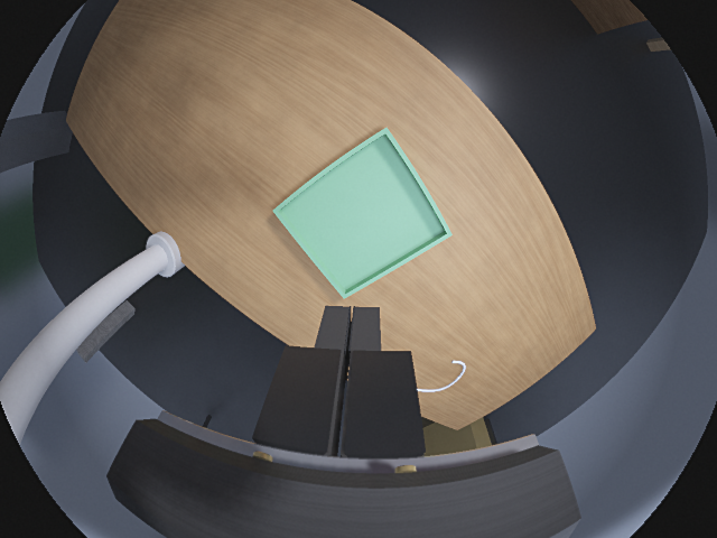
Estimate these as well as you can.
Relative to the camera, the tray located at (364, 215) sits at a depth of 12.6 inches.
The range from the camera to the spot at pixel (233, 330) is 58.6 inches.
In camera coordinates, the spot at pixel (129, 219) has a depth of 44.9 inches.
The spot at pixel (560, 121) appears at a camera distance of 31.3 inches.
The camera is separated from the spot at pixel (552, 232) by 12.4 inches.
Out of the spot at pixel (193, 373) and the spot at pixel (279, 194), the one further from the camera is the spot at pixel (193, 373).
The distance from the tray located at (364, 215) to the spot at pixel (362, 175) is 2.2 inches.
